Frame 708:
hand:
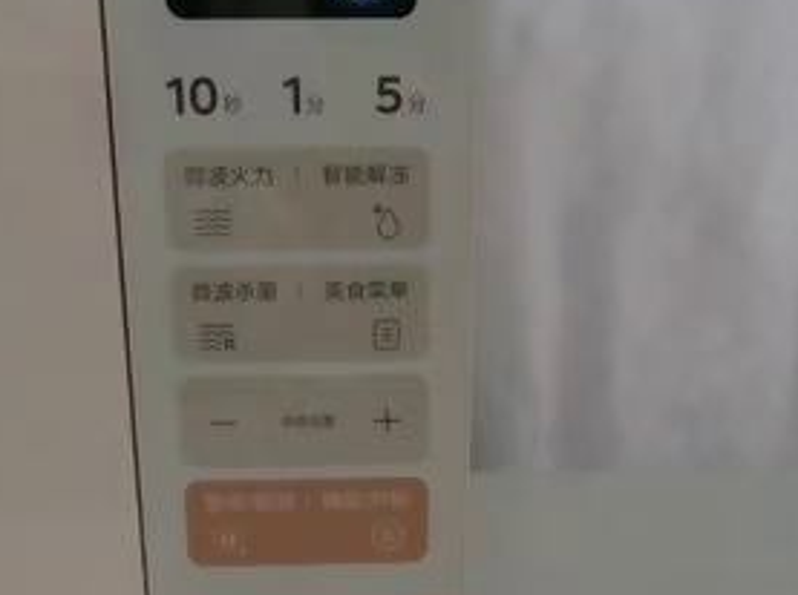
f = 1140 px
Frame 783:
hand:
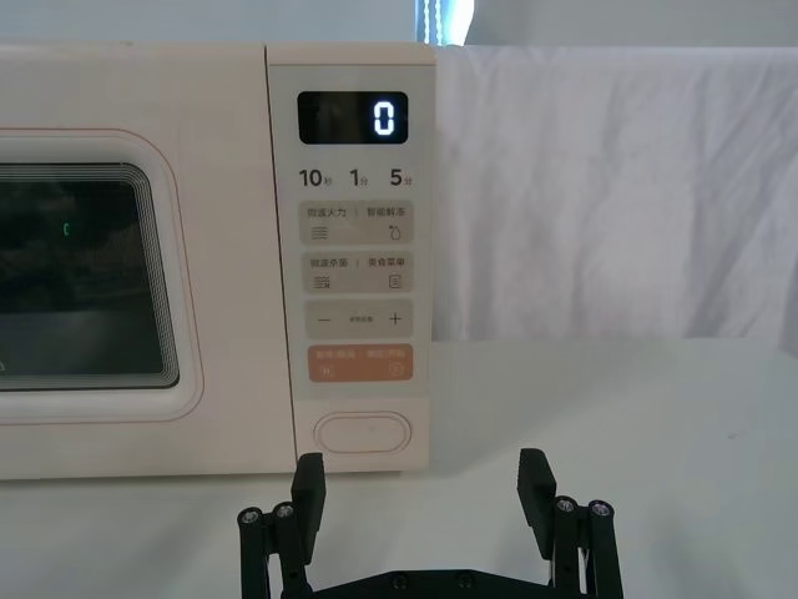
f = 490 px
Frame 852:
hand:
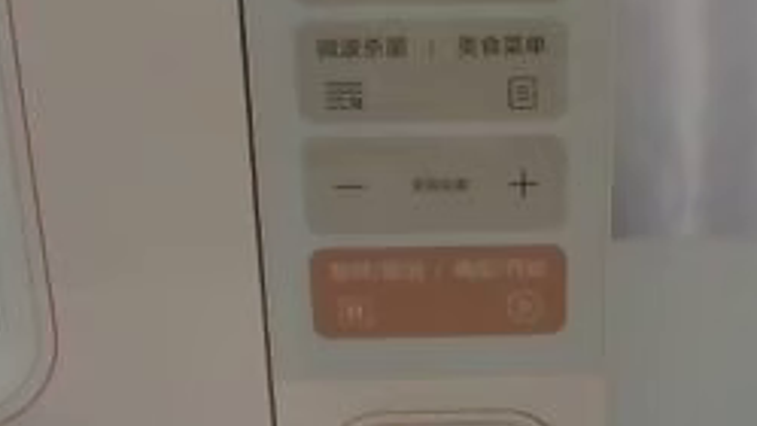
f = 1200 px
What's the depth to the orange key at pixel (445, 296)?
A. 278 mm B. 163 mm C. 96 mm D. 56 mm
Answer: A.
